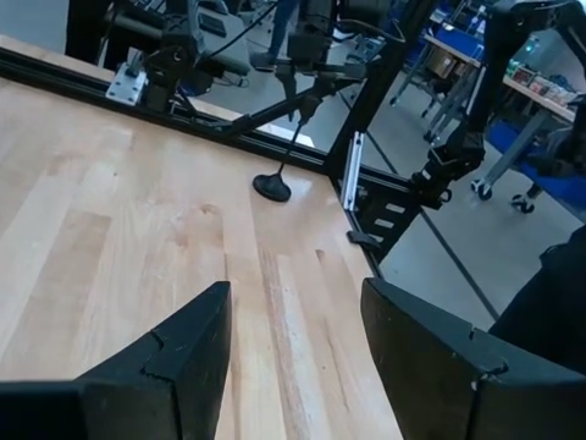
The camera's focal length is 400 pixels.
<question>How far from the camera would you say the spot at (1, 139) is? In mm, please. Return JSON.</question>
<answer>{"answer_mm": 473}</answer>
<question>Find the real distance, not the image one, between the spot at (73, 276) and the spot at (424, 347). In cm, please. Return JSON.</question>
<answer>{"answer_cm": 37.6}</answer>
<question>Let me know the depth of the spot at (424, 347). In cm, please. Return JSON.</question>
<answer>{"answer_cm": 7.5}</answer>
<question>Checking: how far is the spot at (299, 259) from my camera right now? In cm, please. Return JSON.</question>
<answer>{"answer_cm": 54.8}</answer>
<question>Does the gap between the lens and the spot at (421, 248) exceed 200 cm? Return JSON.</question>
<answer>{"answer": true}</answer>
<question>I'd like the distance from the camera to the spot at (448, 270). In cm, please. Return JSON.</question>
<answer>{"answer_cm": 270.2}</answer>
